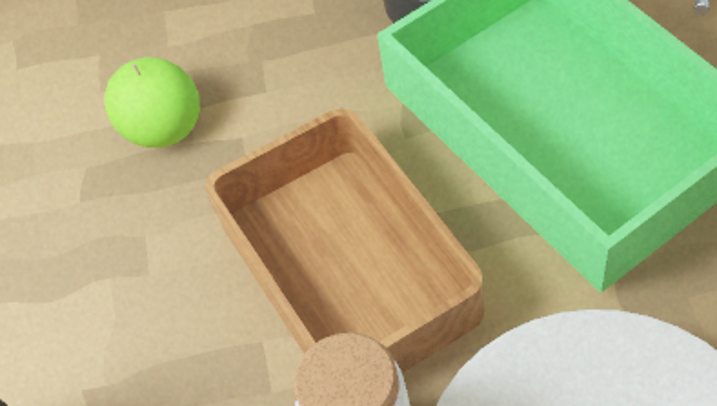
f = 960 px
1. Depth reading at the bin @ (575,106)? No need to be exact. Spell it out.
Twenty-nine inches.
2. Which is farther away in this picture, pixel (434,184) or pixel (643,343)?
Pixel (434,184).
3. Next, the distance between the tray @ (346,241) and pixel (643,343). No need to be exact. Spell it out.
Nine inches.
